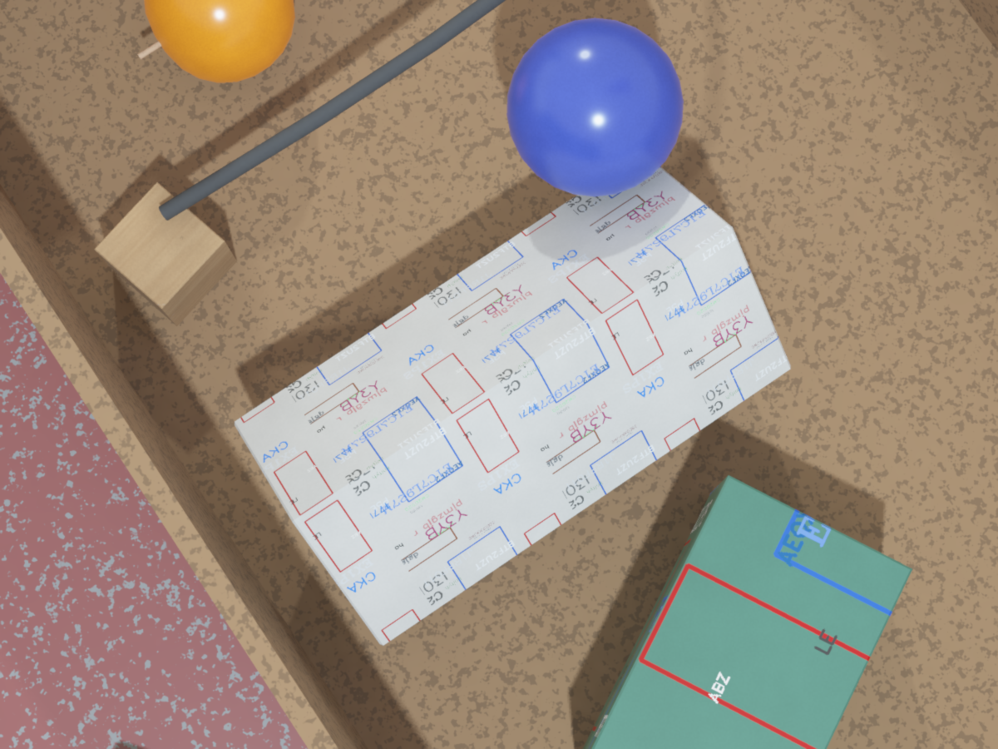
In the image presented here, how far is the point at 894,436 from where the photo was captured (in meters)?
0.78

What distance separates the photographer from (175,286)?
29.69 inches

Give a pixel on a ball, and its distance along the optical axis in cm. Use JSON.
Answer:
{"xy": [595, 107], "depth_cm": 68.5}

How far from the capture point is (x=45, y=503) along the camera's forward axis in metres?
0.78

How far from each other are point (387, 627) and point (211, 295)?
168 millimetres

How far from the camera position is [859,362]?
30.94 inches

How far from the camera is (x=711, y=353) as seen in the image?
0.72 metres

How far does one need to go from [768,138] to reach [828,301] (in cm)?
7.4

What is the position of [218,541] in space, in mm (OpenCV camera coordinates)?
(-105, 62, 710)

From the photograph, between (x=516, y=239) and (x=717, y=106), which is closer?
(x=516, y=239)

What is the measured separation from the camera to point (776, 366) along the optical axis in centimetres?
73.4

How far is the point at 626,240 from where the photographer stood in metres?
0.71

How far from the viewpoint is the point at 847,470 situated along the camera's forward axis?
0.78 metres

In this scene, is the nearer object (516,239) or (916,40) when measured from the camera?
(516,239)

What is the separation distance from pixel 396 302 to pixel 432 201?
0.05m

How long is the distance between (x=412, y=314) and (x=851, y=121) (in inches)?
8.44

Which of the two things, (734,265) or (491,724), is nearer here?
(734,265)

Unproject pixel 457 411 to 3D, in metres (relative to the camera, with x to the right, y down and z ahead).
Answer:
(-0.015, 0.013, 0.679)
